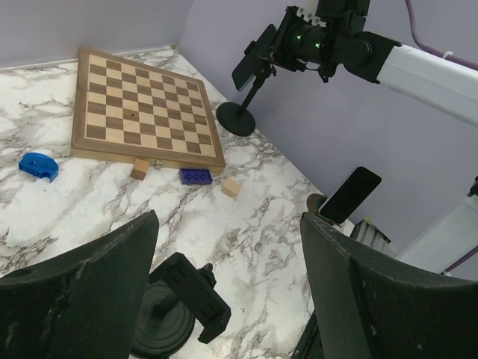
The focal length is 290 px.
After turning this image 90 degrees to the right, is the phone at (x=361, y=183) in the bottom or top half?
Answer: bottom
In a left-right flipped copy of this picture, which side would the phone be on relative to the wood block at (x=142, y=166), right or left?
Answer: left
To slide the wood block at (x=142, y=166) away from the centre of the photo, which side of it should I push, left or right?
Answer: right
